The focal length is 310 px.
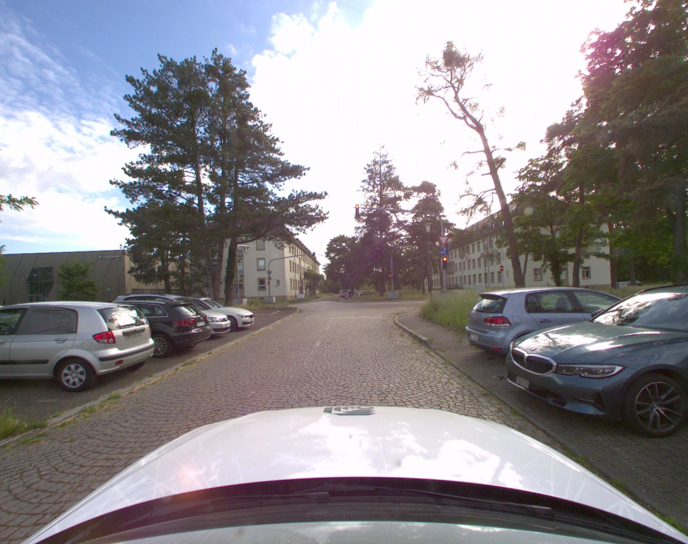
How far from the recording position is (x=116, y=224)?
21528 mm

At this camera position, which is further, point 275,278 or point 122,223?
point 275,278

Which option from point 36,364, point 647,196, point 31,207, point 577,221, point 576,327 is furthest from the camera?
point 577,221

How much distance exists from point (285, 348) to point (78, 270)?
48.3 meters

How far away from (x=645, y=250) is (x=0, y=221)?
30387 millimetres

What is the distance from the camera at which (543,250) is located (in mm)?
27896

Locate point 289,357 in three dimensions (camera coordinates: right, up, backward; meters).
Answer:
(-1.30, -2.01, -7.33)

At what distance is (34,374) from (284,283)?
4945 centimetres

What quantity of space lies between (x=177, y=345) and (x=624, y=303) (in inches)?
363

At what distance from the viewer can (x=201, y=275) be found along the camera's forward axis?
48.2 m

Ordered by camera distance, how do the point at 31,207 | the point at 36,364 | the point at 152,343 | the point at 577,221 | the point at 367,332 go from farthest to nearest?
the point at 577,221
the point at 367,332
the point at 31,207
the point at 152,343
the point at 36,364

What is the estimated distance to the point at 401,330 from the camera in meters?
11.7

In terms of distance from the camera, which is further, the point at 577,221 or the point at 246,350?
the point at 577,221

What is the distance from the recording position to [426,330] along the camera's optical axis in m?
10.4

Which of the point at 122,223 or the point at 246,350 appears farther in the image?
the point at 122,223

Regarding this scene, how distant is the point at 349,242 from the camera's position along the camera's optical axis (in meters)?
63.4

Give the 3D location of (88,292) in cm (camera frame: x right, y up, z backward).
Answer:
(-3434, -273, -4161)

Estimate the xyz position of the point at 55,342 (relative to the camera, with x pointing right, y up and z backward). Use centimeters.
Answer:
(-488, -118, -520)

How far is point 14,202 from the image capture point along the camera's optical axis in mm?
7597

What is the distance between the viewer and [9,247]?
922cm

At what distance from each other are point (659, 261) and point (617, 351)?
2473 cm

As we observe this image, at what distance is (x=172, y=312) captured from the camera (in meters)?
8.00

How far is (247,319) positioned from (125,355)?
310 inches
